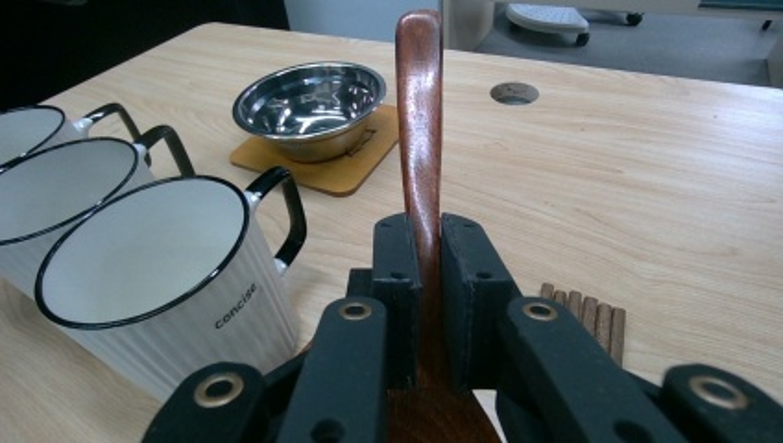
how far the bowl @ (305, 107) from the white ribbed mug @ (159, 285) They're about 9.2 in apart.
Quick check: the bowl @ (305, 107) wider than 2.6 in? Yep.
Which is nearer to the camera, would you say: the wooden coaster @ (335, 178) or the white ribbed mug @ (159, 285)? Should be the white ribbed mug.
